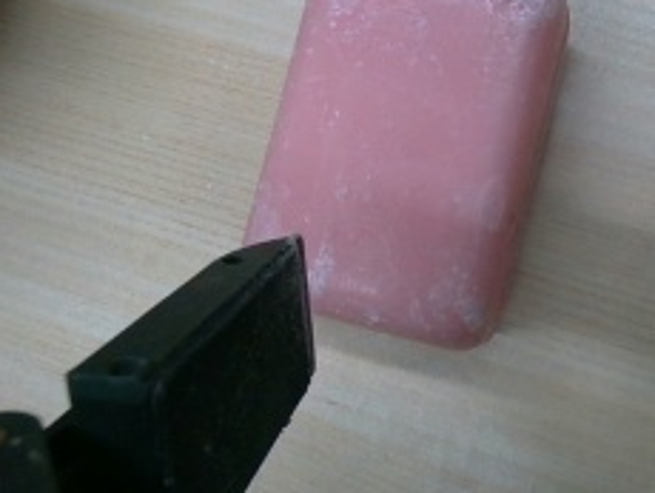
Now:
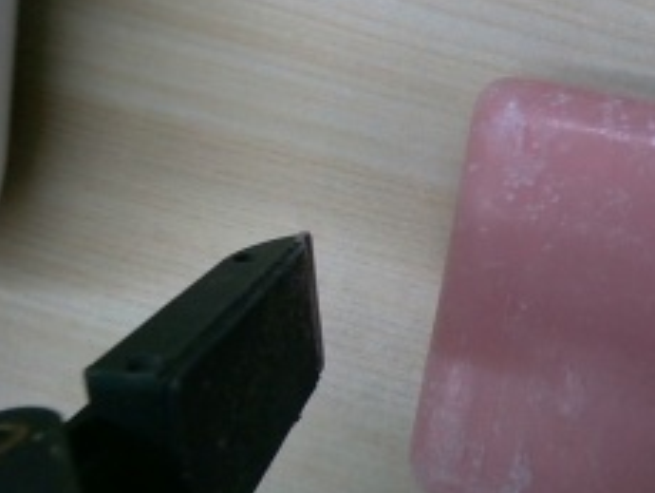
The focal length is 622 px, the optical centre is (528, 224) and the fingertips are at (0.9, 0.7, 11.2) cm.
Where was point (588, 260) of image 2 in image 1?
[391, 74]
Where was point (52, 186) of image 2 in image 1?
out of view
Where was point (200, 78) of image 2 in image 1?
out of view
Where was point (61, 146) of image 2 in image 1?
out of view
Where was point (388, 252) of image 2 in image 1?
[261, 120]
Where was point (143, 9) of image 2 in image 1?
out of view
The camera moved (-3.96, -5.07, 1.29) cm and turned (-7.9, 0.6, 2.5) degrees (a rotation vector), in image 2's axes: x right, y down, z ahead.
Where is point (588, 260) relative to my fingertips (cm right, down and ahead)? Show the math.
Match in image 1: (391, 74)
Lens distortion: small
Corrected for the turn = (391, 74) rotated by (7.9, -0.6, -2.5) degrees = (369, -14)
Disparity in y = -14 - 260 = -274 px
Pixels from centre = -14 - 224 = -238 px
Depth = (focal length · move down - pixels from centre · move ahead) / disparity = (622 · (-5.07) - (-238) · 1.29) / (-274) = (-3153.54 - (-307.02)) / (-274) = -2846.52 / (-274) = 10.4 cm
Right of the camera = (x - centre x) · depth / focal length = (588 - 528) · 10.4 / 622 = 1.0 cm
Down from the camera = (y - centre y) · depth / focal length = (260 - 224) · 10.4 / 622 = 0.6 cm
Offset = (right, down, depth) - fingertips = (1.0, 0.6, 10.4) - (0.9, 0.7, 11.2) = (0.1, -0.1, -0.8) cm
Is that point where the fingertips would close? yes
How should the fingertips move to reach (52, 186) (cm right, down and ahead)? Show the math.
Match in image 1: out of view, so can't triangulate
Depth ≈ 14.7 cm
Right of the camera ≈ -11.4 cm
Down from the camera ≈ -0.9 cm
Offset = (right, down, depth) - fingertips = (-11.4, -0.9, 14.7) - (0.9, 0.7, 11.2) = (-12.3, -1.6, 3.5) cm
Is that point where the fingertips would close? no
